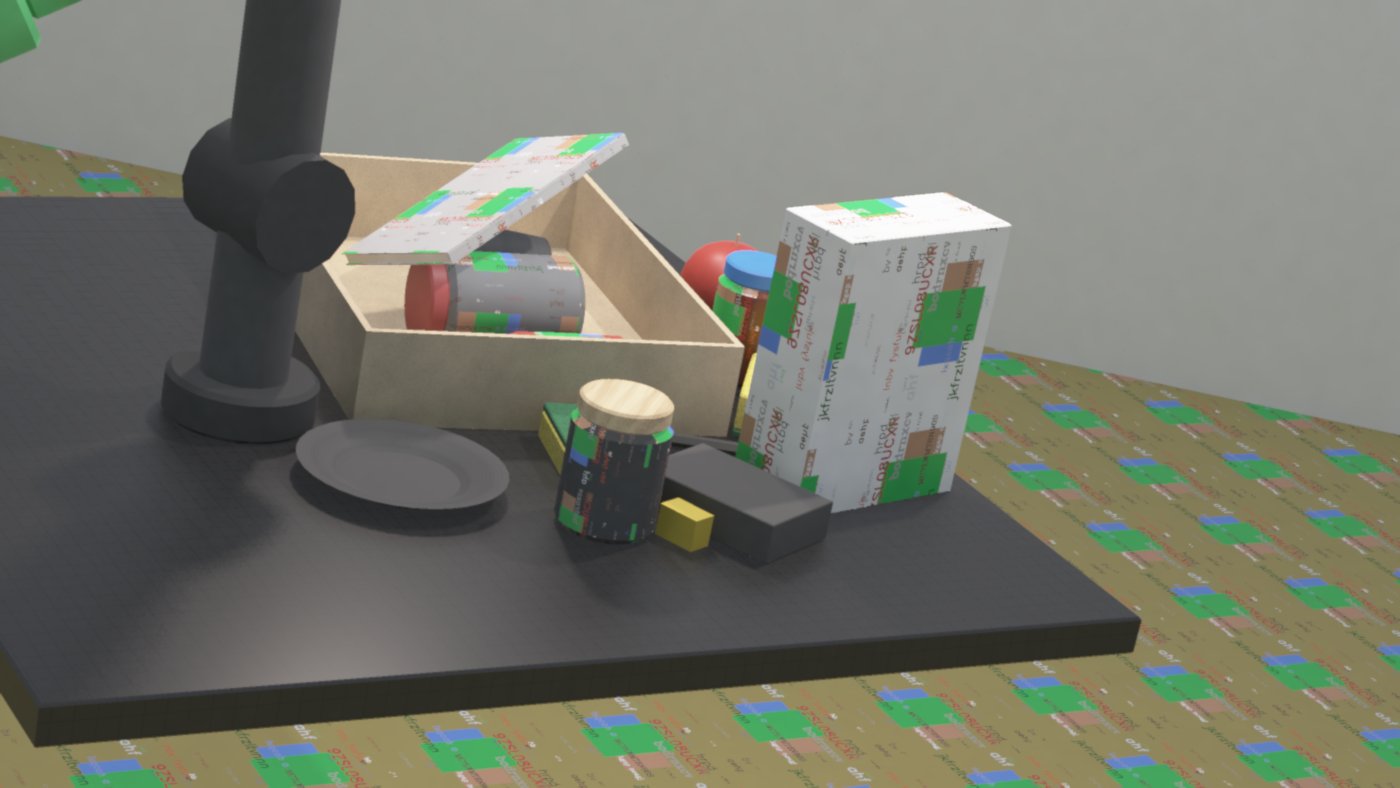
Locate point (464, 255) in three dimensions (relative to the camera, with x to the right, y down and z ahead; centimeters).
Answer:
(-18.0, -10.6, 241.0)

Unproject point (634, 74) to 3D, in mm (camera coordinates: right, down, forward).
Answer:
(-101, -490, 4826)

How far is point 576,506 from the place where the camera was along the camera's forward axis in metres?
2.19

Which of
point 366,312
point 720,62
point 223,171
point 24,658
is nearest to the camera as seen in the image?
point 24,658

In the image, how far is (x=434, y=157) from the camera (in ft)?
16.11

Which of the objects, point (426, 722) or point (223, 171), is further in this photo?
point (426, 722)

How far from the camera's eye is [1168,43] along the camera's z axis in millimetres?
4716

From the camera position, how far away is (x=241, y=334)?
88.09 inches

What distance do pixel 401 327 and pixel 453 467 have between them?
0.906 ft

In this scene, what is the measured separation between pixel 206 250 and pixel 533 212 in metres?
0.30

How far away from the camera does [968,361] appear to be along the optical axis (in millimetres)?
2363

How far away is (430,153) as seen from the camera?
16.100ft

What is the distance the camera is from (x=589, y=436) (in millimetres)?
2175

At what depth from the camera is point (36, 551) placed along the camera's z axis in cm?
202.7

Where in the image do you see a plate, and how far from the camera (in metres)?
[402, 464], 2.256 metres

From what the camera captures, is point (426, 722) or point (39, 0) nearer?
point (39, 0)

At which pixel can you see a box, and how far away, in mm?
(746, 503), 2238 mm

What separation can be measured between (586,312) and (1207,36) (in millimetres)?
2299

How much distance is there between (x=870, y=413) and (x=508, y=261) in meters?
0.34
